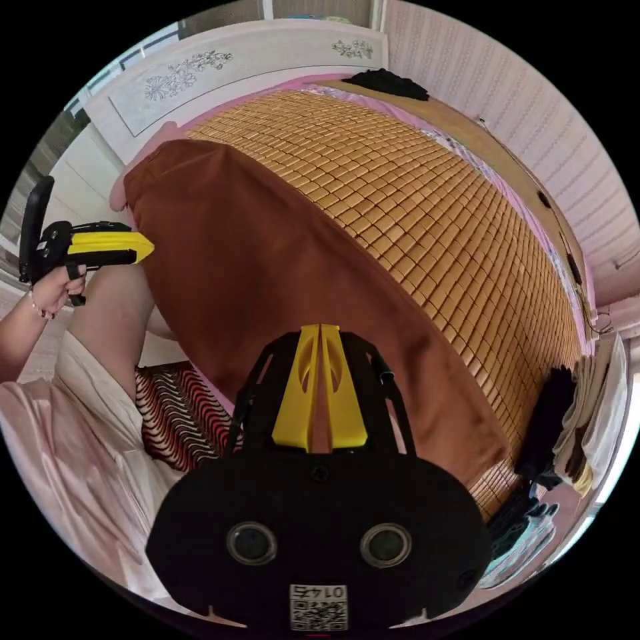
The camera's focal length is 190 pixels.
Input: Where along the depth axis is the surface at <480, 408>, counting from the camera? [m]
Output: 0.202 m.
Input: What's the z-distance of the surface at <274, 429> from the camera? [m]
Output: 0.061 m.
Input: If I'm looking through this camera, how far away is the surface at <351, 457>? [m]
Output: 0.048 m.
